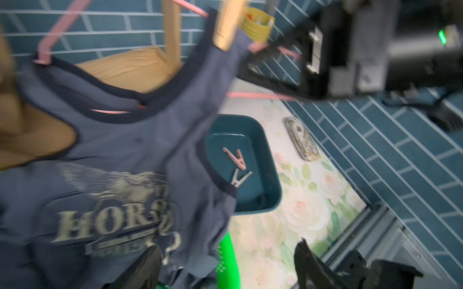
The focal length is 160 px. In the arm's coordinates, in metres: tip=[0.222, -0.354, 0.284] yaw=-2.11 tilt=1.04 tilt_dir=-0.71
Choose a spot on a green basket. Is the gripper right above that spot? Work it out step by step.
Green basket: at (227, 271)
Spot straight below the gripper: (187, 256)
Error right in the picture ~ 0.053 m
Error up in the picture ~ -0.020 m
Picture right, in the arm's axes = (cos(yaw), sin(yaw)) = (cos(-2.11), sin(-2.11)) = (-0.513, -0.858)
Picture up, in the arm's axes = (-sin(yaw), cos(yaw)) = (0.858, -0.513)
Move = error right * picture right + error up * picture up = 0.053 * (-0.513, -0.858) + (-0.020) * (0.858, -0.513) = (-0.044, -0.035) m
Goal = tip + move = (0.222, -0.354) + (-0.044, -0.035) = (0.178, -0.389) m
Distance to move = sqrt((-0.044)**2 + (-0.035)**2) = 0.056 m
Lined up (within 0.02 m)? 0.056 >= 0.02, so no
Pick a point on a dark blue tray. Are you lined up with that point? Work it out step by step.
Dark blue tray: at (237, 131)
Spot straight below the gripper: (187, 256)
Error right in the picture ~ 0.108 m
Error up in the picture ~ 0.301 m
Picture right, in the arm's axes = (cos(yaw), sin(yaw)) = (cos(-2.11), sin(-2.11)) = (-0.513, -0.858)
Picture up, in the arm's axes = (-sin(yaw), cos(yaw)) = (0.858, -0.513)
Move = error right * picture right + error up * picture up = 0.108 * (-0.513, -0.858) + 0.301 * (0.858, -0.513) = (0.203, -0.247) m
Goal = tip + move = (0.222, -0.354) + (0.203, -0.247) = (0.425, -0.601) m
Distance to move = sqrt(0.203**2 + (-0.247)**2) = 0.320 m
Lined up (within 0.02 m)? 0.320 >= 0.02, so no
